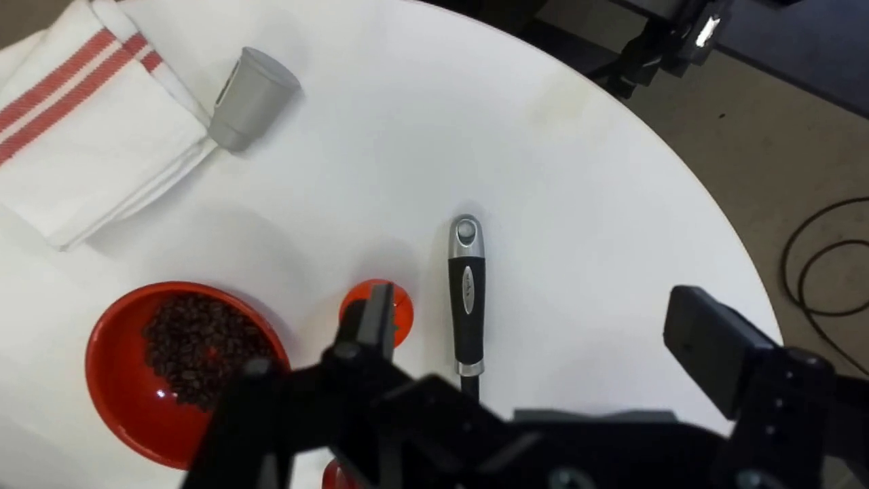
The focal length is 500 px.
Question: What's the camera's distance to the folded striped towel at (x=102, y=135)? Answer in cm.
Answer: Roughly 37 centimetres.

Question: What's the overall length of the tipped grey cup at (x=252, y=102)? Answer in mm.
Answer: Roughly 78 millimetres.

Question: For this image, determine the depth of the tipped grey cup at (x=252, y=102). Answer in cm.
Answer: Roughly 37 centimetres.

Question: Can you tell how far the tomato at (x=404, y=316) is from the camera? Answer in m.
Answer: Roughly 0.39 metres.

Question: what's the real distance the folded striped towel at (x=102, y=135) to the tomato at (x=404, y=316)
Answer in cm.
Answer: Roughly 26 centimetres.

